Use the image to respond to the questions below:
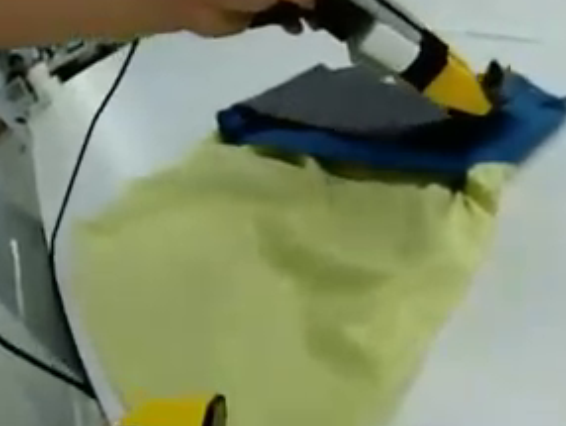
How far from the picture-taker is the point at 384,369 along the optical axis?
17.1cm

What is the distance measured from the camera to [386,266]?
0.662ft

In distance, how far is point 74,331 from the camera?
27.7 cm

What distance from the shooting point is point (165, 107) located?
2.054ft

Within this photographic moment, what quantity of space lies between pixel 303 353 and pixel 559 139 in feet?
0.770

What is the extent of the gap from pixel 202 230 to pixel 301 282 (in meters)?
0.112

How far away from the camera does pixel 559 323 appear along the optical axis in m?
0.155

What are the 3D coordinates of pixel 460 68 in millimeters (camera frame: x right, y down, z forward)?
(105, -90, 230)

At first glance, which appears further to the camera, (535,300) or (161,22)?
(161,22)

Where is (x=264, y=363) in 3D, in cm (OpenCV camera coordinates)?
(-1.2, 7.4, 20.1)

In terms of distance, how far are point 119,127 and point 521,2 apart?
0.707 meters

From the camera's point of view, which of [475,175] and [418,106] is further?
[418,106]

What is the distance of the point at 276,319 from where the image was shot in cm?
22.0

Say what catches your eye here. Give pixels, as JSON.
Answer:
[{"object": "black cable", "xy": [54, 234]}]

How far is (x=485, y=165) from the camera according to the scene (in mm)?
229

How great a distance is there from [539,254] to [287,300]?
13.8 centimetres

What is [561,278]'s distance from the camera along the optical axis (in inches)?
6.77

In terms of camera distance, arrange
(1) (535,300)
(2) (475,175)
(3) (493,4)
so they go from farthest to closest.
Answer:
(3) (493,4) > (2) (475,175) > (1) (535,300)
